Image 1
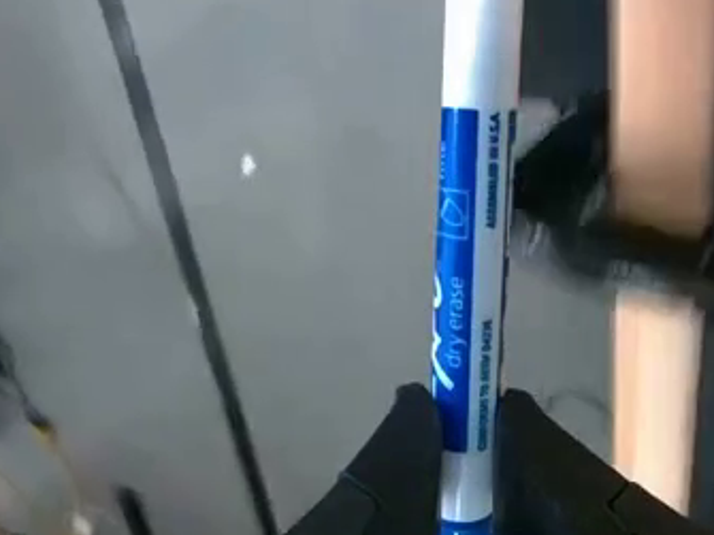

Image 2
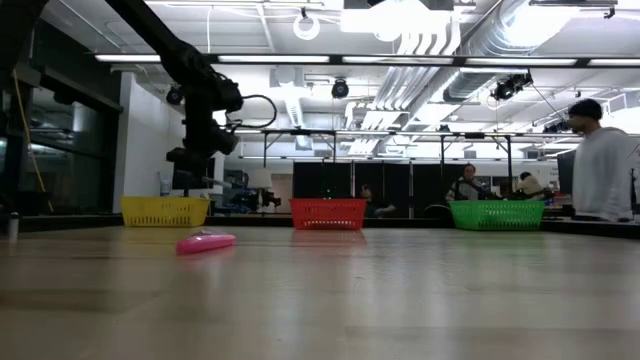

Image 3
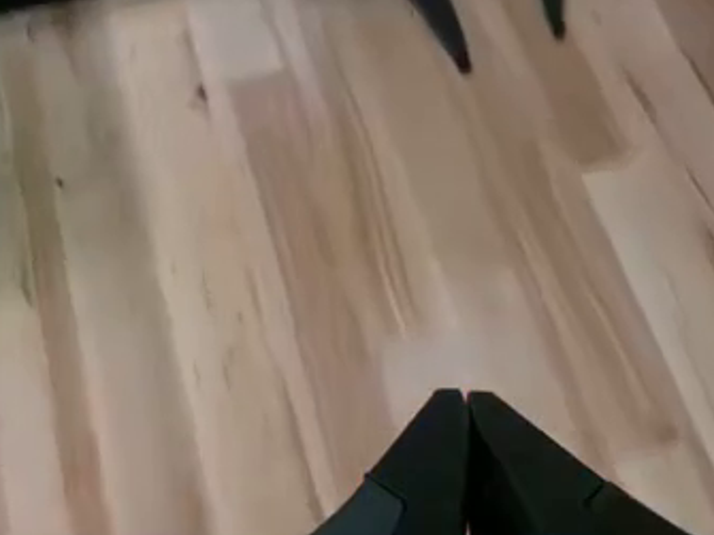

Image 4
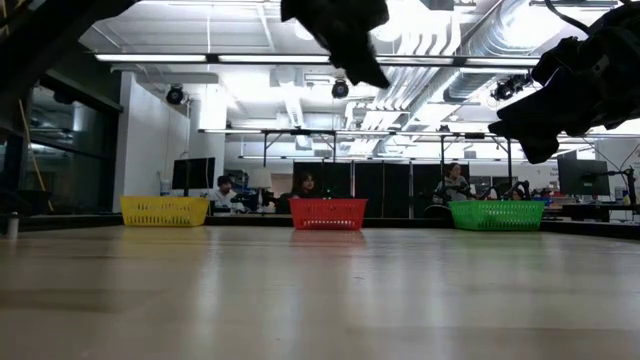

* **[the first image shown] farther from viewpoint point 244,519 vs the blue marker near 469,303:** Point 244,519.
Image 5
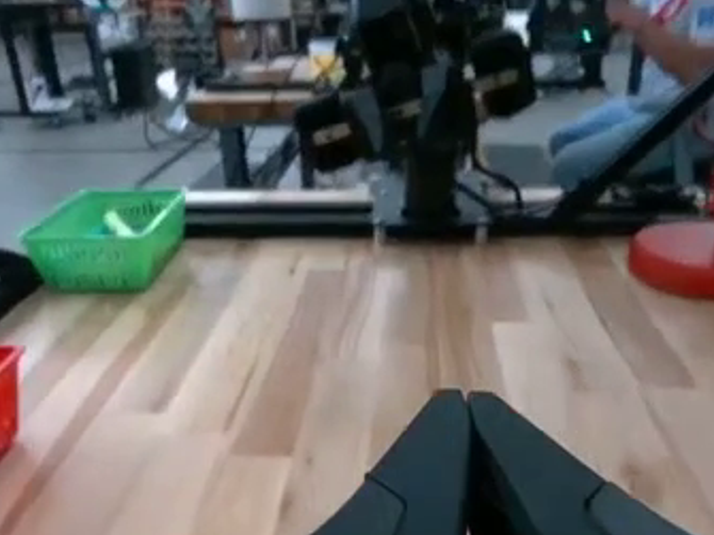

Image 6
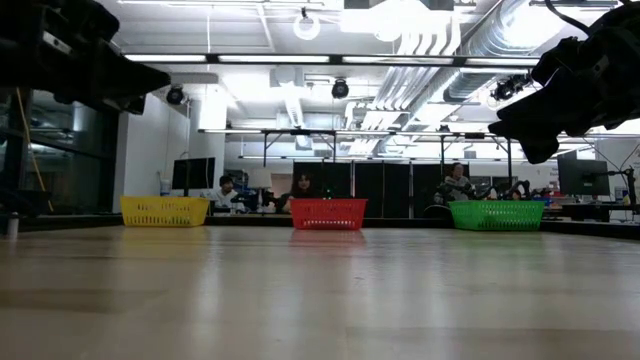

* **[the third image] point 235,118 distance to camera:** 0.39 m.
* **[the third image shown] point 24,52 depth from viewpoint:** 0.41 m.
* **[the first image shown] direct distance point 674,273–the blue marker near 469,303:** 0.08 m.
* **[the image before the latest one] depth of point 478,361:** 0.49 m.
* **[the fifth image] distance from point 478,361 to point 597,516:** 0.44 m.
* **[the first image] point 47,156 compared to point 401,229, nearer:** Point 401,229.
